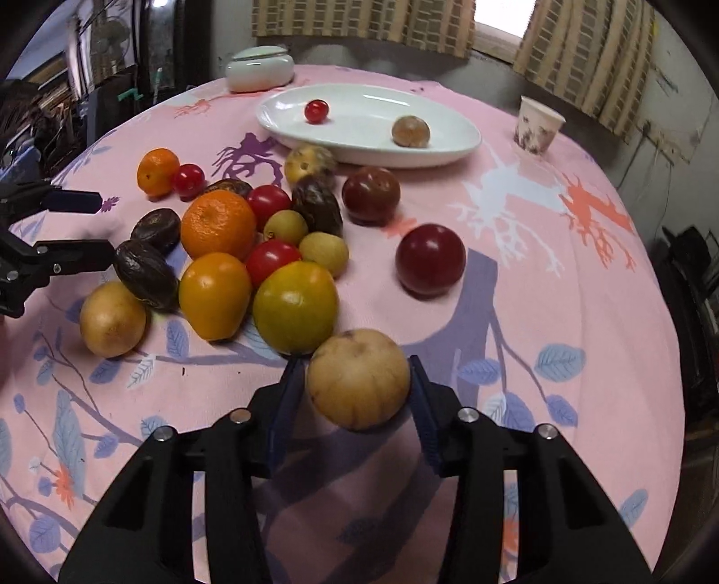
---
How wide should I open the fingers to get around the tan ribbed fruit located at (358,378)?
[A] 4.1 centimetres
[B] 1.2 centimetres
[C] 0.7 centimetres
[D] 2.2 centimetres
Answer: A
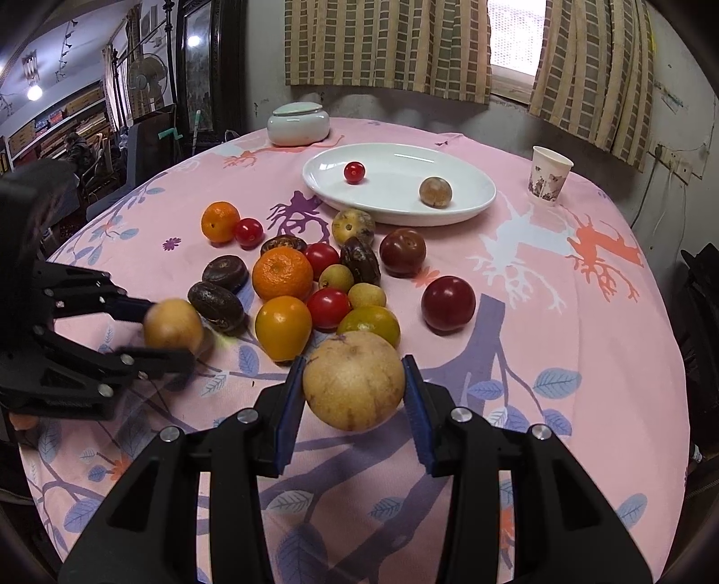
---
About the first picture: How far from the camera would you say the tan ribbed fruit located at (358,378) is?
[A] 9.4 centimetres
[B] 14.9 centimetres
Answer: A
